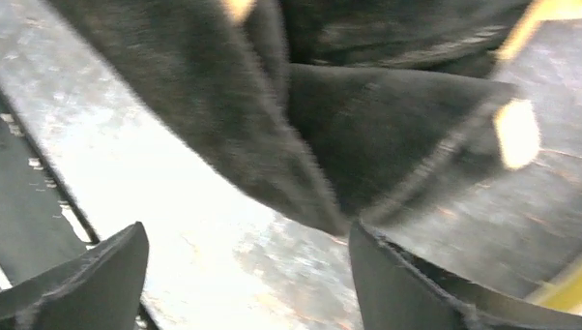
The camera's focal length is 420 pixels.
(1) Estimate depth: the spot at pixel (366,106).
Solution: Estimated at 17.0 cm.
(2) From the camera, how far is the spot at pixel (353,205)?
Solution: Somewhere near 16.6 cm.
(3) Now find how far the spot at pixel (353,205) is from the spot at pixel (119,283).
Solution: Roughly 9.2 cm in a straight line.
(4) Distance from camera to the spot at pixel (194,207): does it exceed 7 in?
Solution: Yes.
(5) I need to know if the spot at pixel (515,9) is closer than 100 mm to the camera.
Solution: No.
